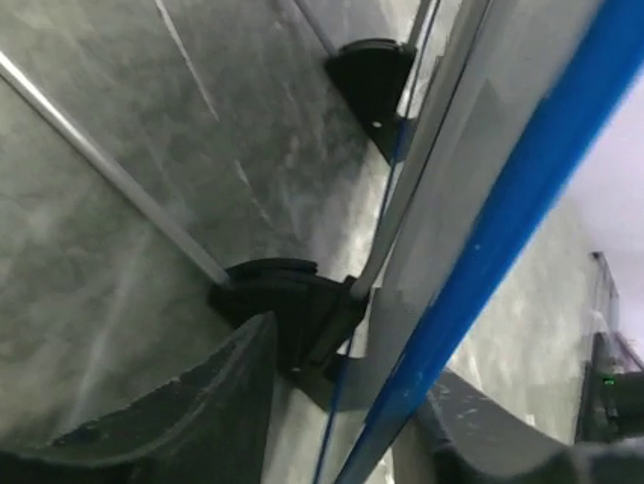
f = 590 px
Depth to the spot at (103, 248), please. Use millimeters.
Maybe 161mm.

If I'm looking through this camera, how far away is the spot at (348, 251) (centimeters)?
26.2cm from the camera.

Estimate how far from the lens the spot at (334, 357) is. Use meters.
It's about 0.195m away.

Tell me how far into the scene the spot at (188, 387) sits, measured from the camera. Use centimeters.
Looks like 9.7cm.

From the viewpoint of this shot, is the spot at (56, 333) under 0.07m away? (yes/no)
No.

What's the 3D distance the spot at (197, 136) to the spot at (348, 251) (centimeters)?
Close to 8.9cm.

